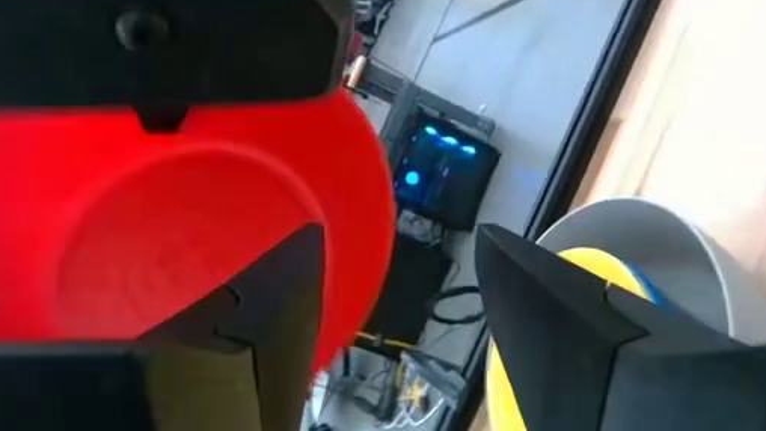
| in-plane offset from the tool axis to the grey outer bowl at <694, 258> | 165 mm right, 77 mm down |
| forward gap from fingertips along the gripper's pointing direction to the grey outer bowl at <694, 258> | 125 mm |
